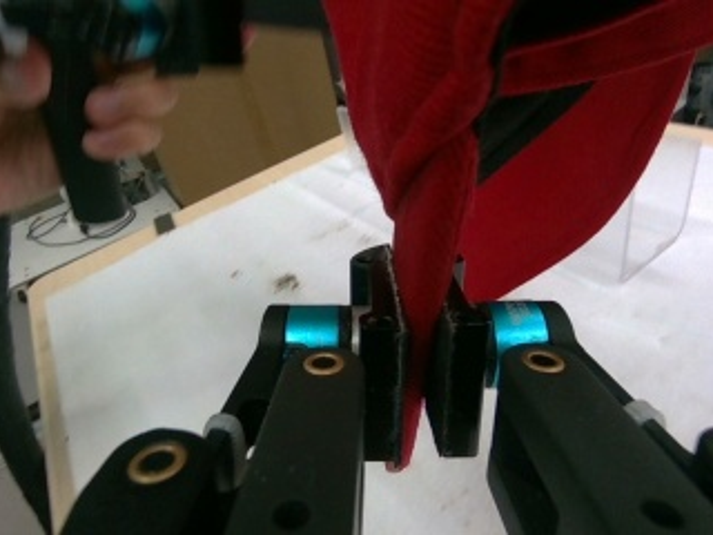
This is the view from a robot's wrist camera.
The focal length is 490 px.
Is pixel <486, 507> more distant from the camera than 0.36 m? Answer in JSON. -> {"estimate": false}
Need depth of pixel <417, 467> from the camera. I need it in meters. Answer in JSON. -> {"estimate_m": 0.224}
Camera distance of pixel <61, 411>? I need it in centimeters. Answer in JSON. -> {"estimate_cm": 30.8}
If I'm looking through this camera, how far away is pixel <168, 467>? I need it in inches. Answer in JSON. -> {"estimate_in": 2.2}
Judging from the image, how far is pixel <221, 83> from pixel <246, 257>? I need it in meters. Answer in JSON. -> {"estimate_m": 1.509}
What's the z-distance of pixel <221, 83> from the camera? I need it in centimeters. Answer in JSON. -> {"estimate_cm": 171.9}
